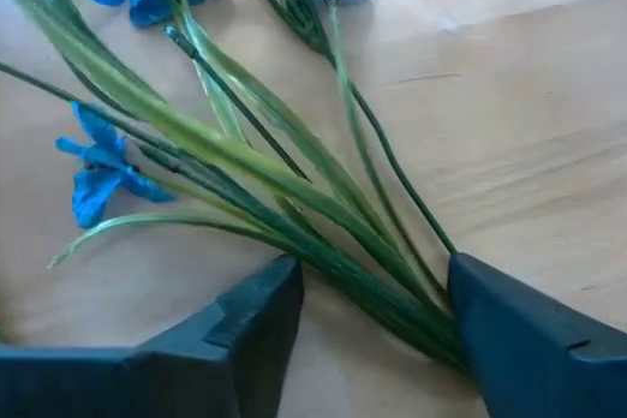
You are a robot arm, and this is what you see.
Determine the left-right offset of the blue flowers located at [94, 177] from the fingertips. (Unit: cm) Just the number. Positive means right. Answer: -7.9
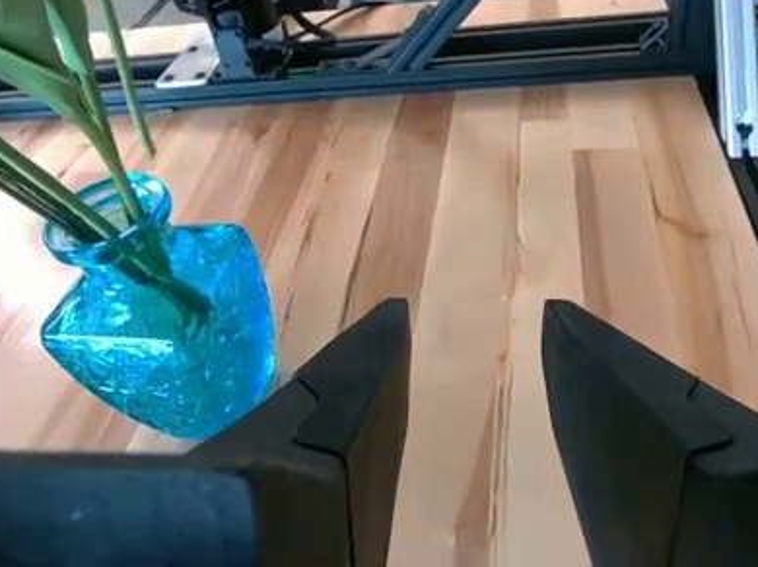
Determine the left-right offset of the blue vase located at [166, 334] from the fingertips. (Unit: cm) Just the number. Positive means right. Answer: -10.5
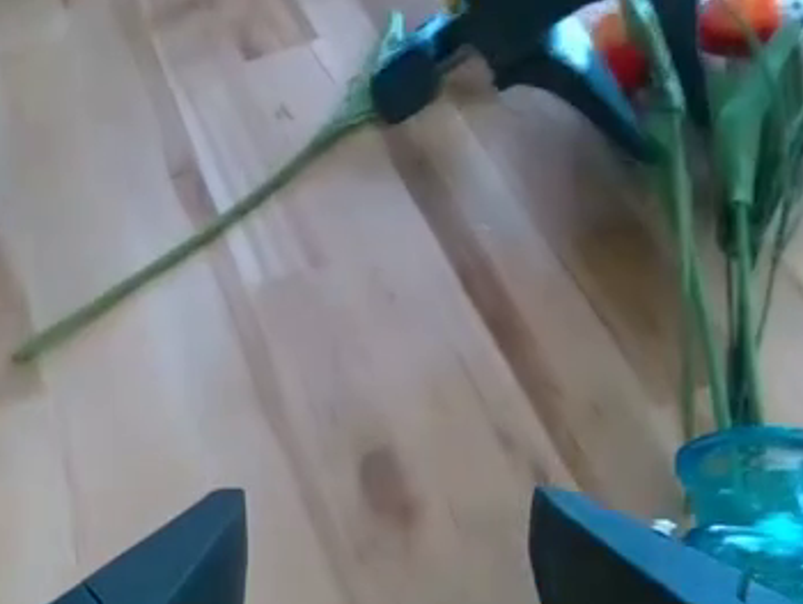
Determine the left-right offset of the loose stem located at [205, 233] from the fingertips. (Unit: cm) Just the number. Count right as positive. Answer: -6.8
